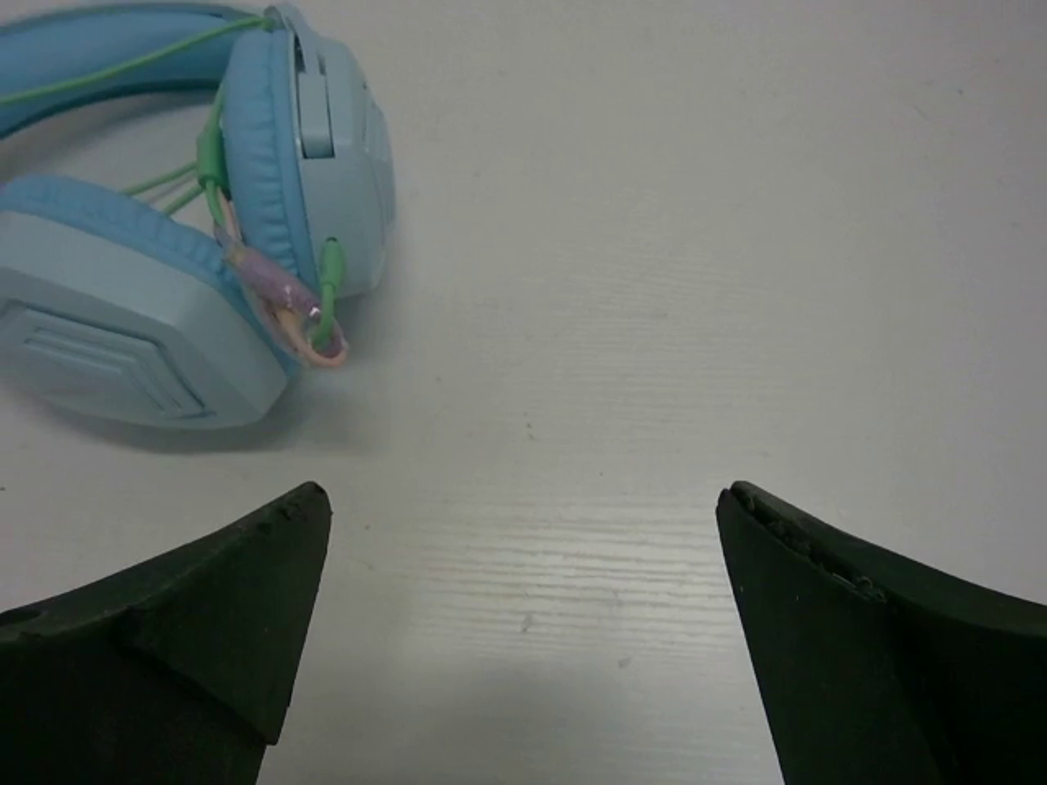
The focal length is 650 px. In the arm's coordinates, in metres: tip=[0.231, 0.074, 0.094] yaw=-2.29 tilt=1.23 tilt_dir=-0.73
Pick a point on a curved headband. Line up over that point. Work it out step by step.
Curved headband: at (67, 44)
Spot straight below the gripper: (519, 563)
Gap right in the image ≈ -0.192 m
Gap up in the image ≈ 0.210 m
Image right, in the arm's axes = (cos(yaw), sin(yaw)) = (cos(-2.29), sin(-2.29)) = (-0.659, -0.752)
Image up, in the arm's axes = (-sin(yaw), cos(yaw)) = (0.752, -0.659)
Move = gap right * image right + gap up * image up = -0.192 * (-0.659, -0.752) + 0.210 * (0.752, -0.659) = (0.284, 0.006) m
Goal = tip + move = (0.231, 0.074) + (0.284, 0.006) = (0.515, 0.080) m
Distance to move = sqrt(0.284^2 + 0.006^2) = 0.284 m
Already lined up (within 0.02 m)? 0.284 >= 0.02, so no
